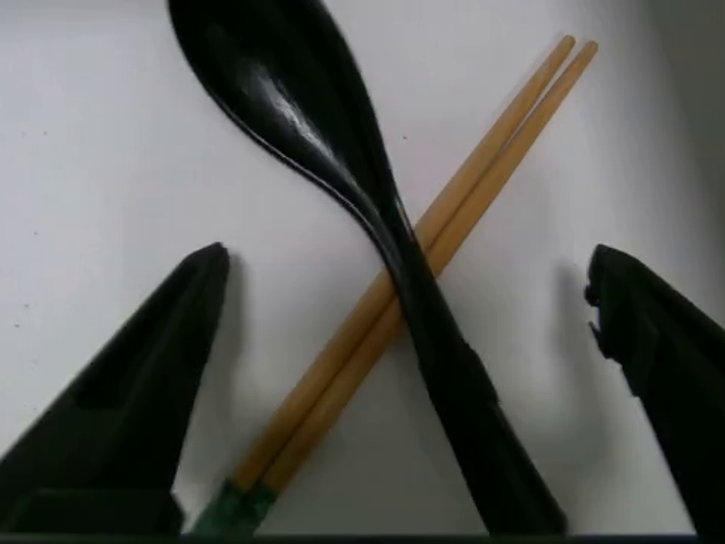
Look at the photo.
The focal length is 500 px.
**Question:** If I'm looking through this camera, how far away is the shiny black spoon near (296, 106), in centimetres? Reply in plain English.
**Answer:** The camera is separated from the shiny black spoon near (296, 106) by 12.1 centimetres.

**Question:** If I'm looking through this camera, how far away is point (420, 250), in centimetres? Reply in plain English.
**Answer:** The camera is separated from point (420, 250) by 12.7 centimetres.

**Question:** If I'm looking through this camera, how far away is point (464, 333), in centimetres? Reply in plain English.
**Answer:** The camera is separated from point (464, 333) by 13.8 centimetres.

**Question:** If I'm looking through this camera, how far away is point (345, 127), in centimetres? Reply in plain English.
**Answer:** The camera is separated from point (345, 127) by 12.2 centimetres.

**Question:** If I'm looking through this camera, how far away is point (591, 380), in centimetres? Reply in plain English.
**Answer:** The camera is separated from point (591, 380) by 14.0 centimetres.

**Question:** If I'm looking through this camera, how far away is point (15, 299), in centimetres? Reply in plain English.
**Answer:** The camera is separated from point (15, 299) by 12.5 centimetres.

